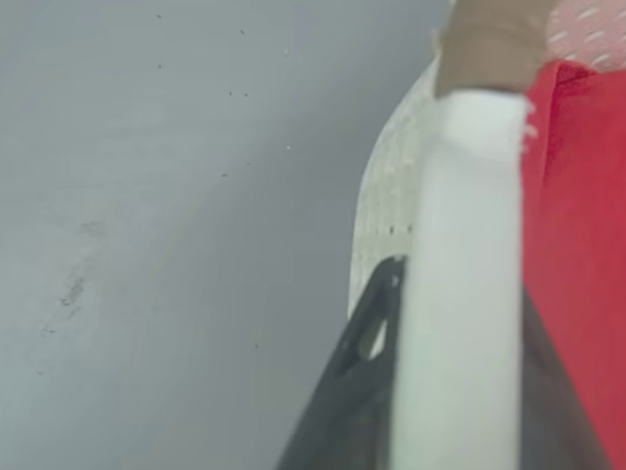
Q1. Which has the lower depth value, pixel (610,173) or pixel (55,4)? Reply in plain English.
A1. That would be pixel (610,173).

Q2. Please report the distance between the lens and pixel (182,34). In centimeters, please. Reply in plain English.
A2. Around 27.5 centimetres.

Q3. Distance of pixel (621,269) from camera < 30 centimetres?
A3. Yes

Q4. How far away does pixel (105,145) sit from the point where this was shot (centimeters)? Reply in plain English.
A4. Close to 27.6 centimetres.

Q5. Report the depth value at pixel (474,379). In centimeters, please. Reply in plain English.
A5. About 7.0 centimetres.

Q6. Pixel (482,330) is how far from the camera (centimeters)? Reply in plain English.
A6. It's 7.1 centimetres away.

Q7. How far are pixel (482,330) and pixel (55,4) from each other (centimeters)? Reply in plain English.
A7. Roughly 25.0 centimetres in a straight line.

